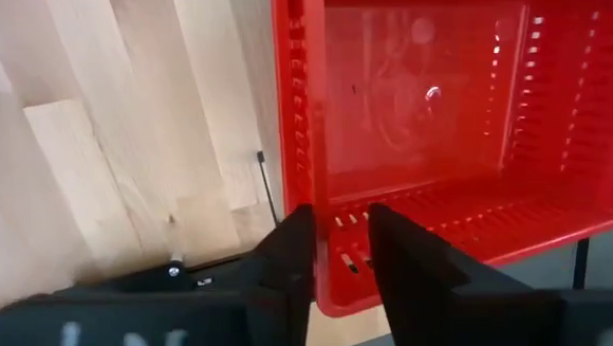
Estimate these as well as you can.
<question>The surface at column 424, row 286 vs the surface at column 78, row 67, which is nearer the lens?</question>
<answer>surface at column 424, row 286</answer>
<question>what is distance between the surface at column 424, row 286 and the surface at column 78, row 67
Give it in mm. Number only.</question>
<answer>327</answer>
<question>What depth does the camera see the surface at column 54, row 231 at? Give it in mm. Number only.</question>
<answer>327</answer>
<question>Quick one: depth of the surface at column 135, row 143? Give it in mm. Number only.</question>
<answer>315</answer>
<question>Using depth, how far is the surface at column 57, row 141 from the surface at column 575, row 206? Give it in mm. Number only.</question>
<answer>379</answer>
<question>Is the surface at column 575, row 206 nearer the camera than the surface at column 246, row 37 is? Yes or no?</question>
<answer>yes</answer>
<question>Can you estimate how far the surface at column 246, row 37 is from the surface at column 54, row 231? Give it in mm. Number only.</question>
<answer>259</answer>
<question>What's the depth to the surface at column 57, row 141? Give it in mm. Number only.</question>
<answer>300</answer>
